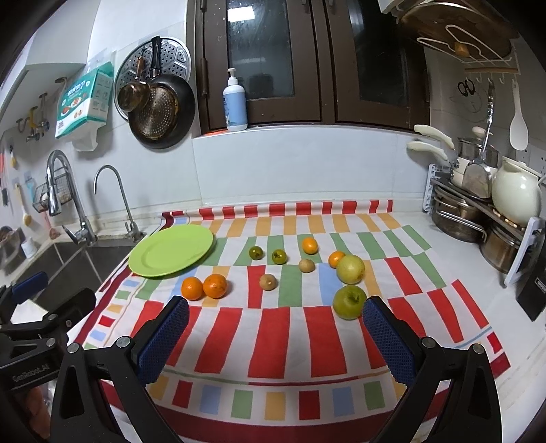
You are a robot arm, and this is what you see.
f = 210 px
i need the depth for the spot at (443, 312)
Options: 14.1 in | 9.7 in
9.7 in
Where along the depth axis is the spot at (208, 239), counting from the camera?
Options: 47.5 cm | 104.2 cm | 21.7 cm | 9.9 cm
47.5 cm
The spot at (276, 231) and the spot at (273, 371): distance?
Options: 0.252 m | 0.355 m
0.355 m
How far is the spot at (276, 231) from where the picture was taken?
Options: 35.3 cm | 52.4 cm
52.4 cm
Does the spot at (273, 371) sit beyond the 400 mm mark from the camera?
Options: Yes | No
No
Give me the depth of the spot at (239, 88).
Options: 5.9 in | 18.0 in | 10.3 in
18.0 in
